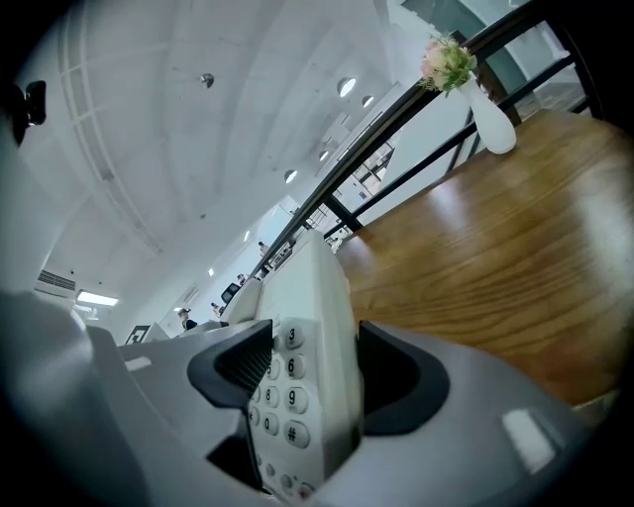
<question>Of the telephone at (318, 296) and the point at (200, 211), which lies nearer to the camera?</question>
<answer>The closer one is the telephone at (318, 296).</answer>
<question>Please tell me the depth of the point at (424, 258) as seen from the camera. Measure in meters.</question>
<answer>It's 0.328 meters away.</answer>
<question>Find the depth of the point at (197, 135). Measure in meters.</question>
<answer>2.392 meters from the camera.</answer>
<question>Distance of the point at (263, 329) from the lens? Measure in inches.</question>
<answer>I'd estimate 3.2 inches.</answer>
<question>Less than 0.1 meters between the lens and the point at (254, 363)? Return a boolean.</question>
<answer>true</answer>
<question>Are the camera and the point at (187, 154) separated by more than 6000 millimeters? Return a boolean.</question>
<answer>false</answer>
